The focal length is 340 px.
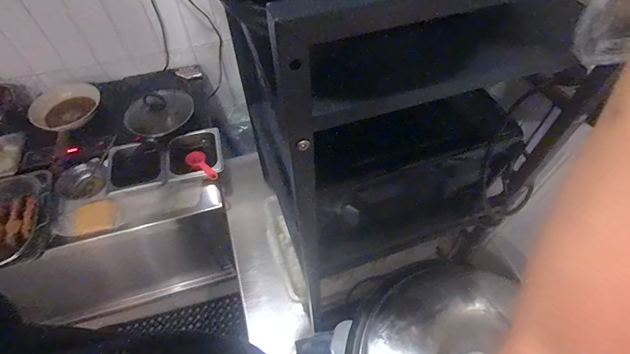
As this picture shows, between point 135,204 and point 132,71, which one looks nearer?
point 135,204

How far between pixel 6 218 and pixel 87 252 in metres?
0.220

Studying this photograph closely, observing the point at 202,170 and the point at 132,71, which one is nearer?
the point at 202,170

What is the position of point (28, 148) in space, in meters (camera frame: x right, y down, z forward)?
(-0.906, -0.089, 1.092)

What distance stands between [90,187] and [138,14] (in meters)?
0.591

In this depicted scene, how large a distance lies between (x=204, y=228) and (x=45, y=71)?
0.839 metres

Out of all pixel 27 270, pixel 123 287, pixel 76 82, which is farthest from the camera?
pixel 123 287

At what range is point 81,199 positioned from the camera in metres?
0.999

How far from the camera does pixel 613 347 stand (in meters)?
0.195

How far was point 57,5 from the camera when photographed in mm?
1065

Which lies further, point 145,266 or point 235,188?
point 145,266

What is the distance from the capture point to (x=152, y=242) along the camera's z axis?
154.1 centimetres

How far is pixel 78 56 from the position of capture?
120.0 centimetres

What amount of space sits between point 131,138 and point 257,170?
1.293ft

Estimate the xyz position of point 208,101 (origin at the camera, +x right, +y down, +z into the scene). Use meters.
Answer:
(-0.426, -0.305, 1.376)

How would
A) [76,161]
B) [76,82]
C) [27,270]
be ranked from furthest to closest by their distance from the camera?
[76,82] > [76,161] > [27,270]

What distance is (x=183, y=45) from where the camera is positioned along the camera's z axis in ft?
4.124

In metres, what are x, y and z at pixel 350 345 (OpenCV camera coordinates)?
(0.059, 0.278, 0.563)

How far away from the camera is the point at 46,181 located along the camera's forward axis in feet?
3.352

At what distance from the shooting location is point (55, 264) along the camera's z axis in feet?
3.198

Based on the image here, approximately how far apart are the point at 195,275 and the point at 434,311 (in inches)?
48.26

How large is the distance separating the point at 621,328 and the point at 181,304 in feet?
5.630

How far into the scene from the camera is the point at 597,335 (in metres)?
0.198
